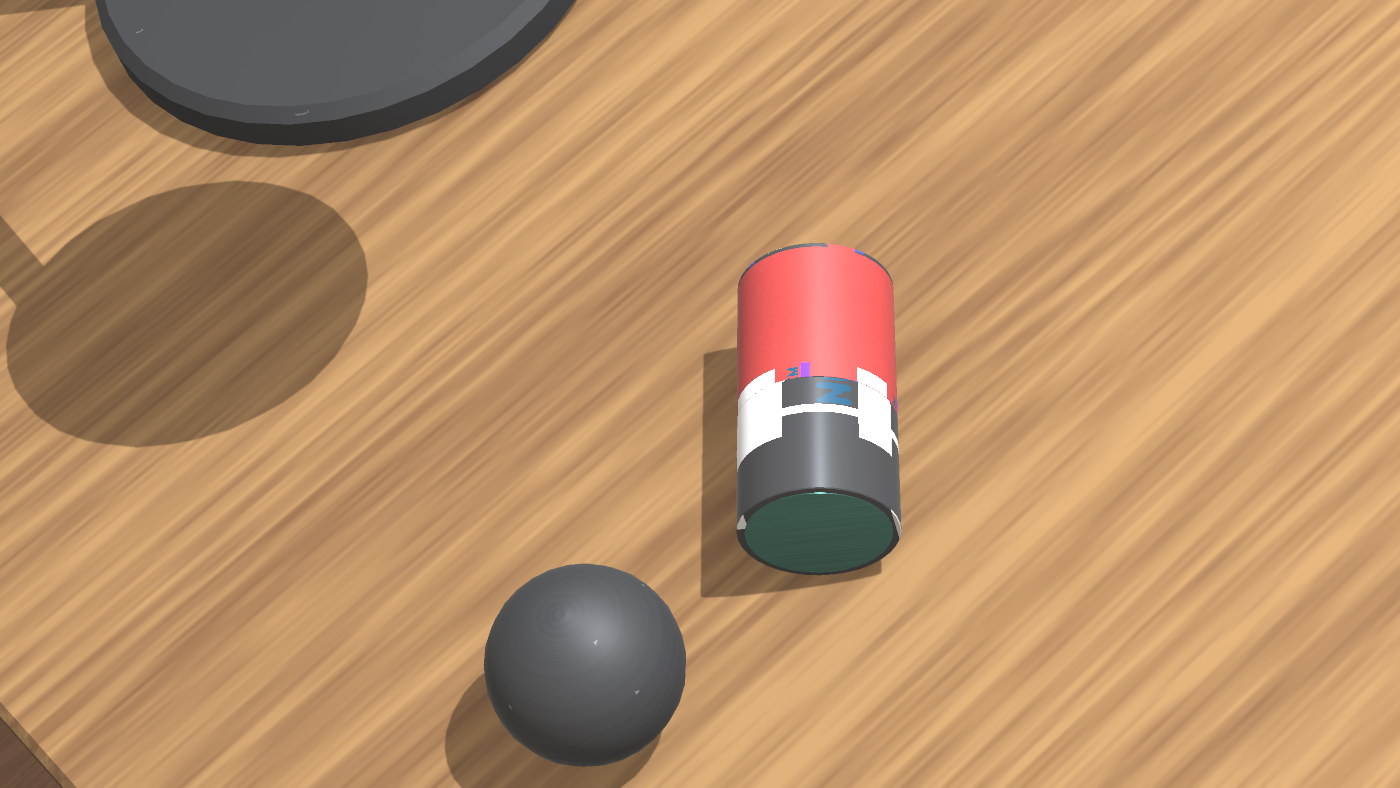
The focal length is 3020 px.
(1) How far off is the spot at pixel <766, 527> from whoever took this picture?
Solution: 601 mm.
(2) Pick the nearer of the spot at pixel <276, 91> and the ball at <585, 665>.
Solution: The ball at <585, 665> is in front.
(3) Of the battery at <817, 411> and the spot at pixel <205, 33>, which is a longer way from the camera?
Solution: The spot at pixel <205, 33>, it's more distant.
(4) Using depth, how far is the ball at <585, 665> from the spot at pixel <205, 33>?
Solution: About 226 mm apart.
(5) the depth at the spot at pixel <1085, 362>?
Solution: It's 633 mm away.
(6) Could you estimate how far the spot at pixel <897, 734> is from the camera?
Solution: Maybe 592 mm.
